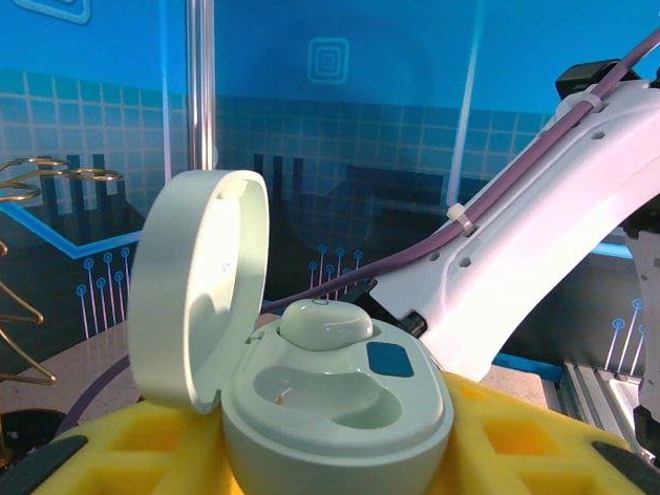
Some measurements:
Estimate depth: the white charging case at (341, 411).
(1) 13 cm (2) 27 cm (3) 53 cm (4) 7 cm
Answer: (4) 7 cm
Is the camera closer to pixel (369, 127) than to pixel (646, 371)?
(1) Yes (2) No
Answer: (2) No
distance camera pixel (255, 282)
(1) 7 cm (2) 5 cm (3) 10 cm (4) 16 cm
Answer: (3) 10 cm
Are the camera and pixel (523, 418) separated by more than 5 cm?
(1) Yes (2) No
Answer: (1) Yes
